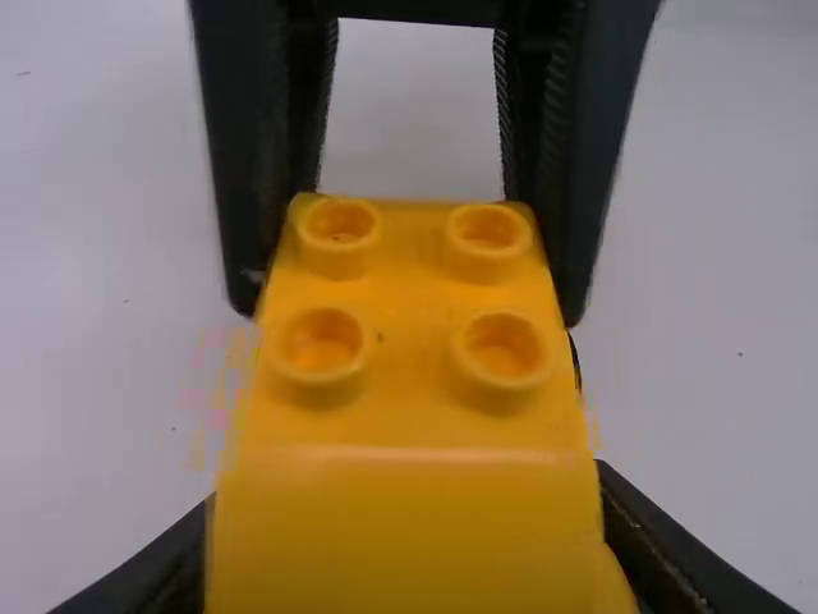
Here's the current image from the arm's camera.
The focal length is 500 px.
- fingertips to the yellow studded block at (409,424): 5.7 cm
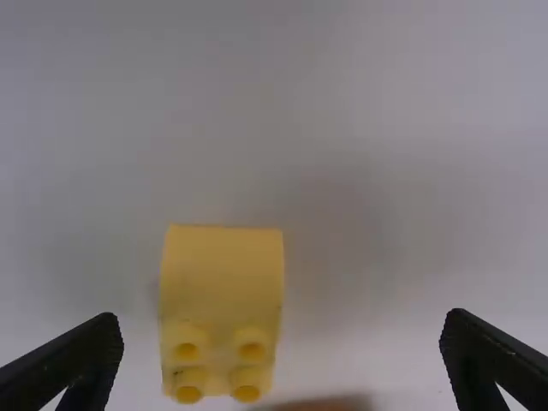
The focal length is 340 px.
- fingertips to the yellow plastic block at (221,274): 2.7 cm
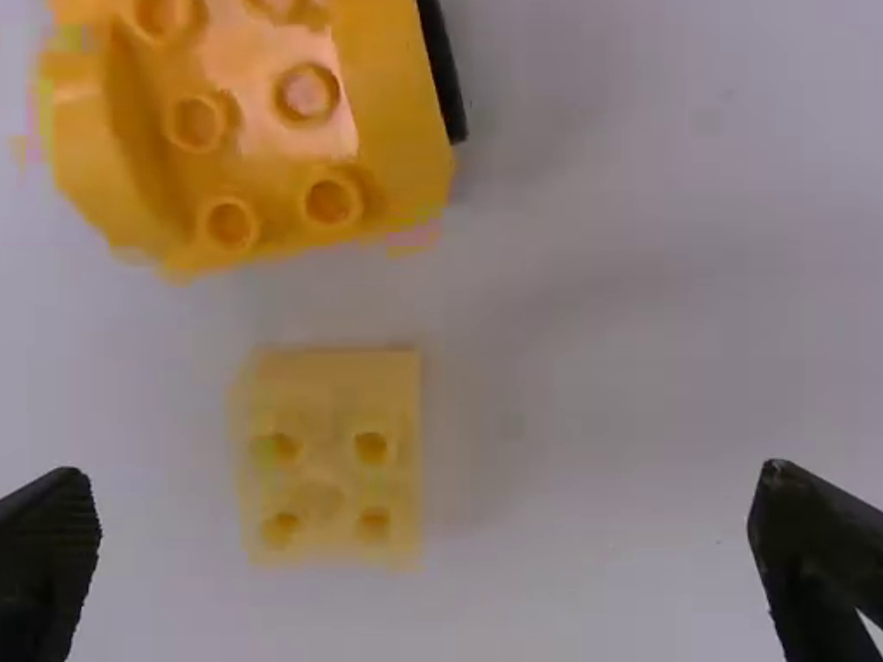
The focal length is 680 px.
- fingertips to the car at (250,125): 6.0 cm
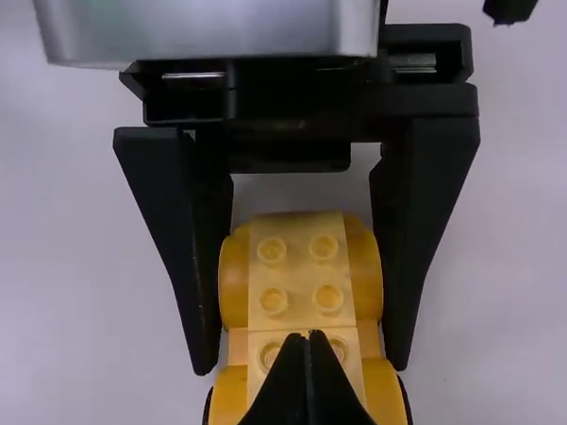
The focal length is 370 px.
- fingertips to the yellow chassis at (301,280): 2.1 cm
